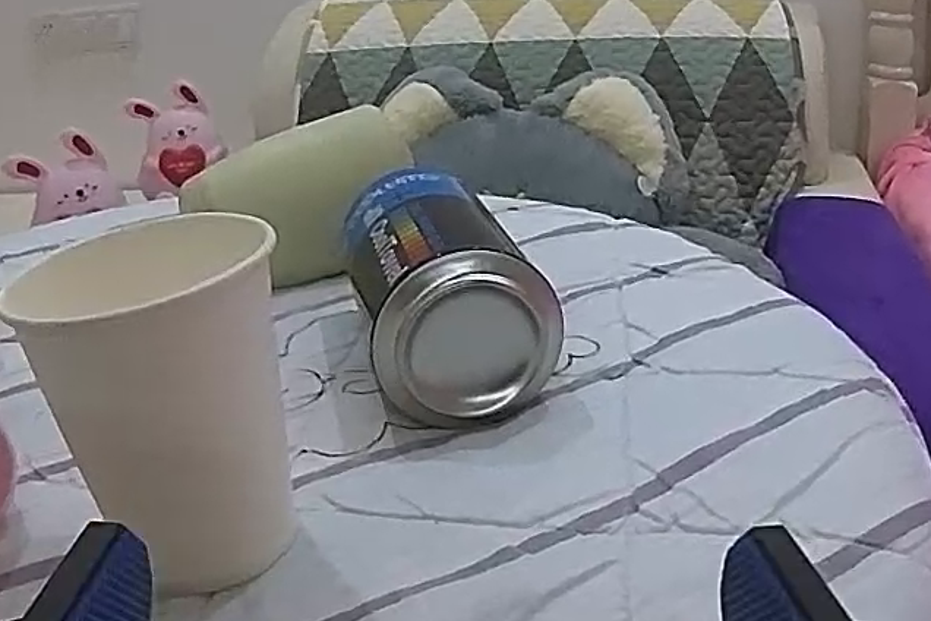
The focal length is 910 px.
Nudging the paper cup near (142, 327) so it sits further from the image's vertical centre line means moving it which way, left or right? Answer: left
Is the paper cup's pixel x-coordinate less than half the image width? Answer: yes
